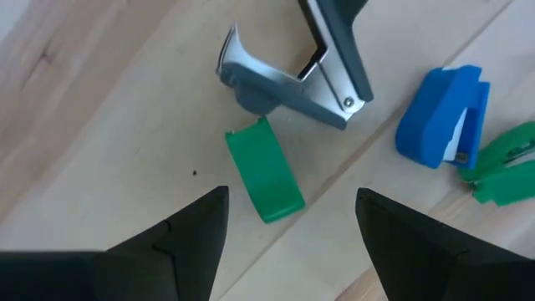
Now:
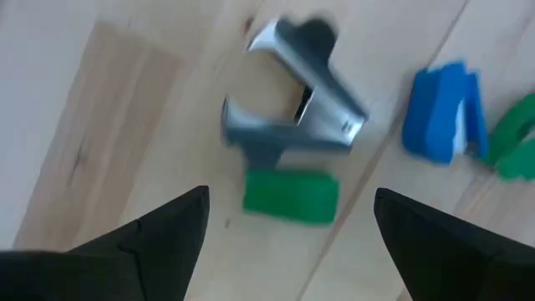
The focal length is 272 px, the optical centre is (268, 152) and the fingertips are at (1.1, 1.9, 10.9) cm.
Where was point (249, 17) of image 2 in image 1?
out of view
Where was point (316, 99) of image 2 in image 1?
[326, 61]
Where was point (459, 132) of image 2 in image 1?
[454, 139]
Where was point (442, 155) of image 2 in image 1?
[431, 158]
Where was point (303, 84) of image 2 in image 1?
[318, 40]
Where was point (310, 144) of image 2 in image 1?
[308, 106]
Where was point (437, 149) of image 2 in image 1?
[428, 151]
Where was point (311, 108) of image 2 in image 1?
[319, 69]
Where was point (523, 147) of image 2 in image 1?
[507, 171]
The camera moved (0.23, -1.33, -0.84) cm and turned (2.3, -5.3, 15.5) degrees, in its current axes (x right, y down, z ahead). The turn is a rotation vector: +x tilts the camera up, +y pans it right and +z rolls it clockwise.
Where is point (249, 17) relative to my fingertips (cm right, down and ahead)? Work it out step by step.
In image 1: out of view, so can't triangulate
Depth ≈ 11.0 cm
Right of the camera = (x − centre x) × depth ÷ focal length = (249 − 268) × 11.0 ÷ 272 = -0.8 cm
Down from the camera = (y − centre y) × depth ÷ focal length = (17 − 152) × 11.0 ÷ 272 = -5.5 cm
From the fingertips = (right, down, depth) − fingertips = (-0.8, -5.5, 11.0) − (1.1, 1.9, 10.9) = (-1.9, -7.4, 0.1) cm
Between the fingers? no
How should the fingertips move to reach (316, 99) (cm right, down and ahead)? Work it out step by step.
In image 1: (326, 61)
Lens distortion: small
Without the rotation = (326, 61) rotated by (-2.3, 5.3, -15.5) degrees = (326, 56)
Parallax in y = 56 − 99 = -43 px
Pixels from centre = 56 − 152 = -96 px
Depth = (focal length × move down − pixels from centre × move ahead) ÷ parallax = (272 × (-1.33) − (-96) × (-0.84)) ÷ (-43) = (-361.76 − 80.64) ÷ (-43) = -442.4 ÷ (-43) = 10.3 cm
Right of the camera = (x − centre x) × depth ÷ focal length = (316 − 268) × 10.3 ÷ 272 = 1.8 cm
Down from the camera = (y − centre y) × depth ÷ focal length = (99 − 152) × 10.3 ÷ 272 = -2.0 cm
From the fingertips = (right, down, depth) − fingertips = (1.8, -2.0, 10.3) − (1.1, 1.9, 10.9) = (0.7, -3.9, -0.6) cm
Between the fingers? no
